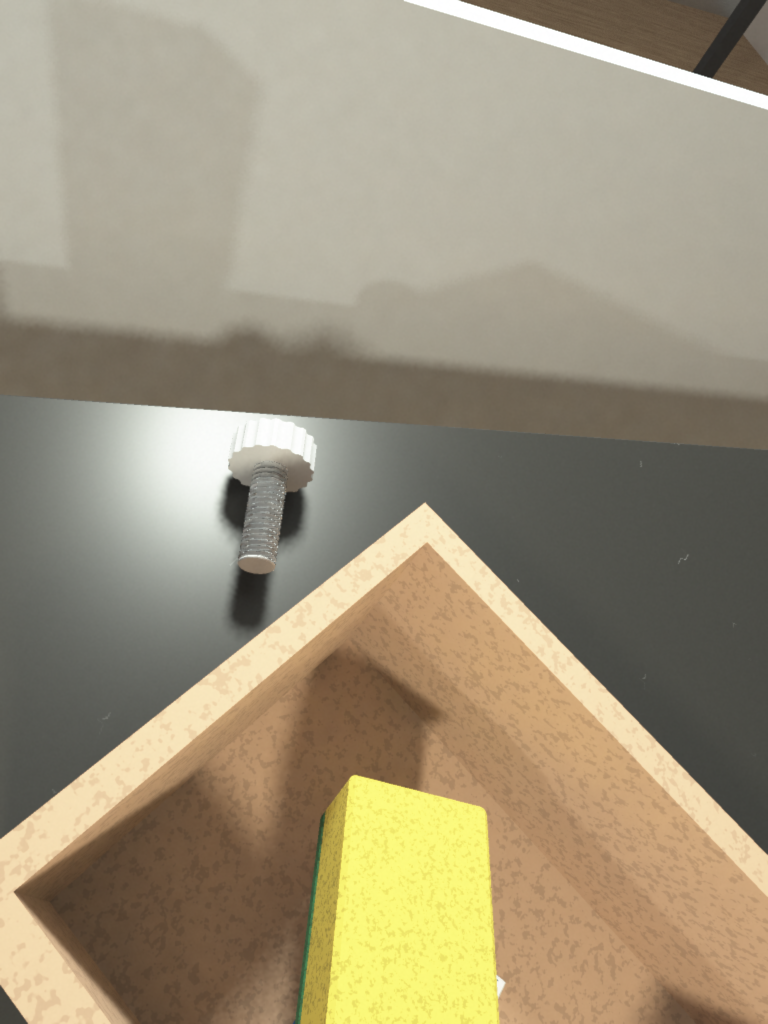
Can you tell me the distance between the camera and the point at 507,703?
0.985ft

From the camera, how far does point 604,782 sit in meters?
0.282

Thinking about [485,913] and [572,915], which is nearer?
[485,913]

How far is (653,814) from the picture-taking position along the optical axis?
270 millimetres

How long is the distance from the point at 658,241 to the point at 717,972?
1.787 feet

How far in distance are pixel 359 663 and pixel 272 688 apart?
100mm

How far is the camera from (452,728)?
34.6 centimetres

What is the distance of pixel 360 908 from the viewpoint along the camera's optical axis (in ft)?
0.767

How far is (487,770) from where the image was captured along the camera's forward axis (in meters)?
0.344

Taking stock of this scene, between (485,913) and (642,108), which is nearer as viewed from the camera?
(485,913)

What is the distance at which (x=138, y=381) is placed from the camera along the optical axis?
2.191ft

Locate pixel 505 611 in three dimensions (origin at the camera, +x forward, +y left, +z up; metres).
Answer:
(0.274, -0.048, -0.039)

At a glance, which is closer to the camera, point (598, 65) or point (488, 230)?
point (598, 65)

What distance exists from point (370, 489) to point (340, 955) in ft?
0.857

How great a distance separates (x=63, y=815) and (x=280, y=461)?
0.717 feet

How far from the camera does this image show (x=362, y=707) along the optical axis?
14.10 inches

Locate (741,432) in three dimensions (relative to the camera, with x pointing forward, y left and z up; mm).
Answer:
(935, -483, 107)
